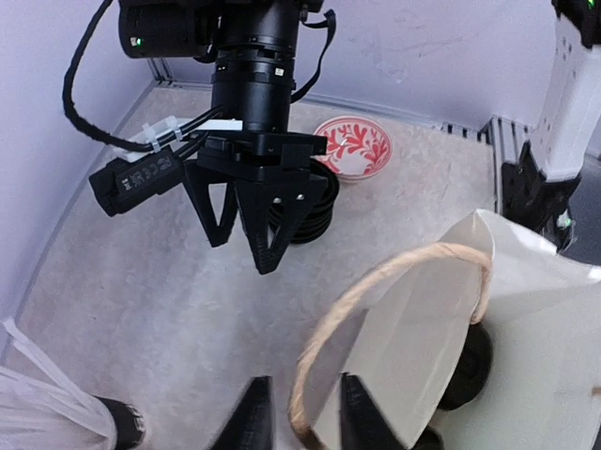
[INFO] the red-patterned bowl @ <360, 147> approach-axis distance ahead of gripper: 43.9 centimeters
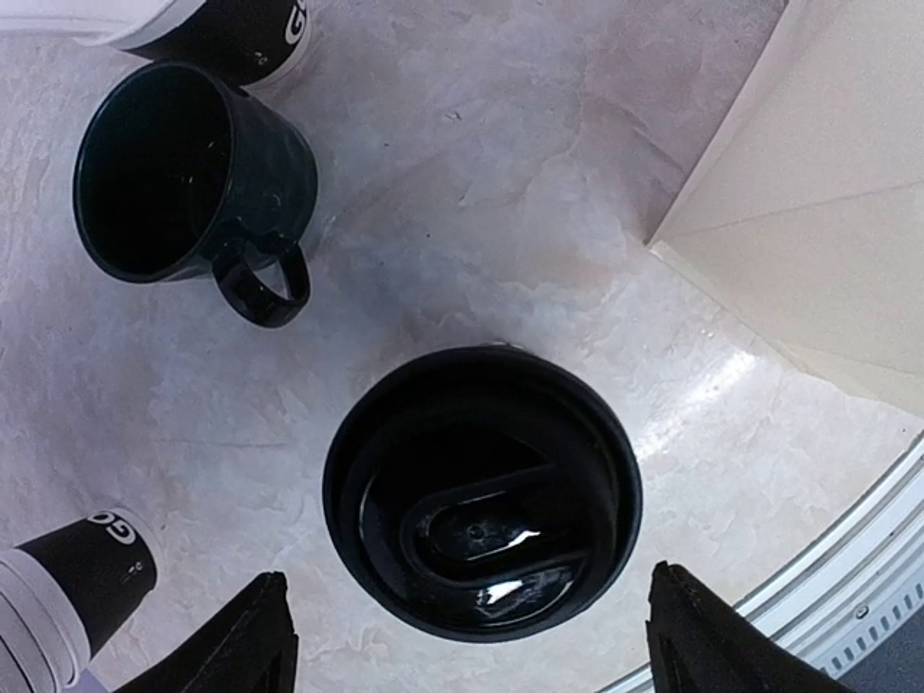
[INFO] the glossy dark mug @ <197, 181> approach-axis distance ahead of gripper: 18.3 centimeters
